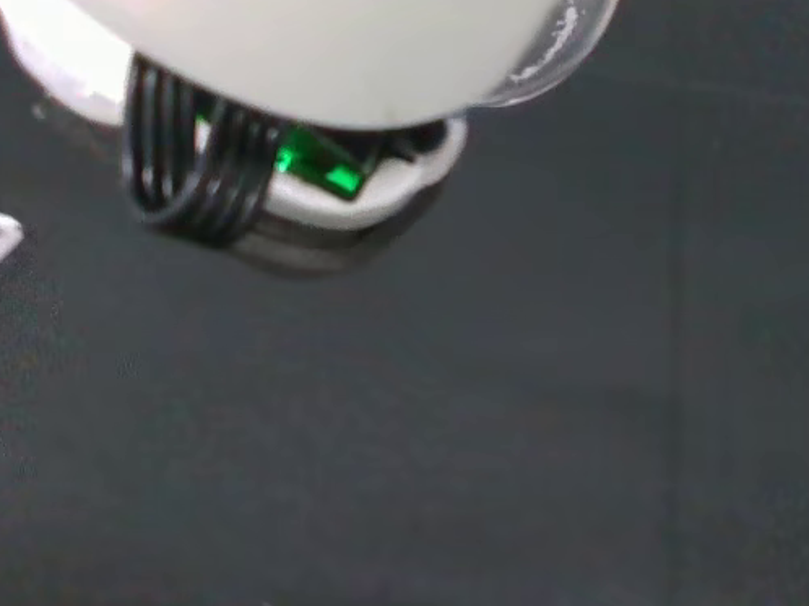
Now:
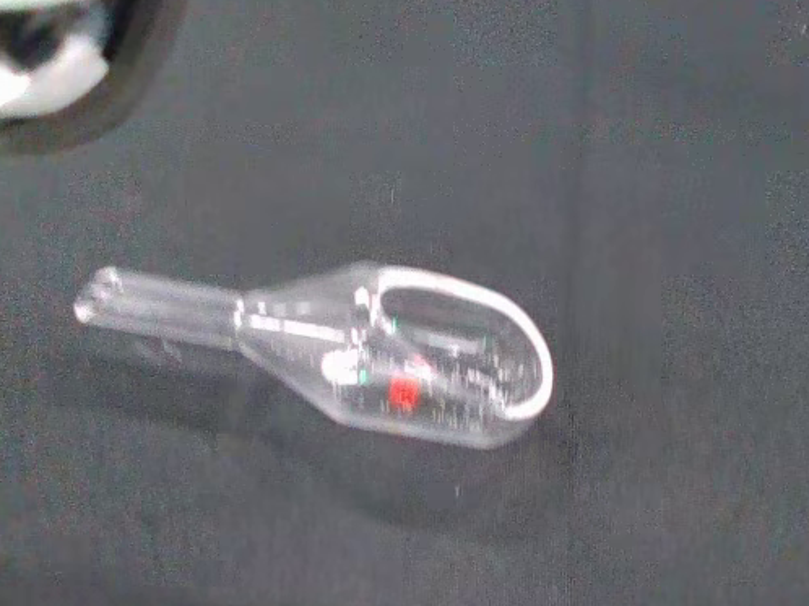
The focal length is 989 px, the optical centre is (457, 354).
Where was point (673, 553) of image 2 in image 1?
out of view
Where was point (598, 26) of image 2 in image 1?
[691, 267]
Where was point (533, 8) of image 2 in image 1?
[629, 256]
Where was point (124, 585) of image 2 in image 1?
out of view
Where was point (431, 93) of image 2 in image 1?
[538, 347]
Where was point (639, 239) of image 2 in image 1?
[738, 481]
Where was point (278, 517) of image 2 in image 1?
out of view
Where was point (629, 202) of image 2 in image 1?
[727, 443]
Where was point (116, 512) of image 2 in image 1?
out of view
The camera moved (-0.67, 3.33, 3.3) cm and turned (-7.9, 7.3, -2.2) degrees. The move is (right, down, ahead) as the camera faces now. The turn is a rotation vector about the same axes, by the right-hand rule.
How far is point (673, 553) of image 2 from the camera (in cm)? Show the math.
Same point in image 1: out of view, so can't triangulate
Depth by eye ≈ 23.1 cm
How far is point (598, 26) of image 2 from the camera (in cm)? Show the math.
Same point in image 1: (691, 267)
Lens distortion: small
Corrected for the turn = (691, 267) rotated by (7.9, -7.3, 2.2) degrees = (570, 137)
Disparity in y = 137 - 26 = 111 px
Pixels from centre = 137 - 354 = -217 px
Depth = (focal length · move down - pixels from centre · move ahead) / disparity = (989 · 3.33 - (-217) · 3.3) / 111 = (3293.37 - (-716.1)) / 111 = 4009.47 / 111 = 36.1 cm
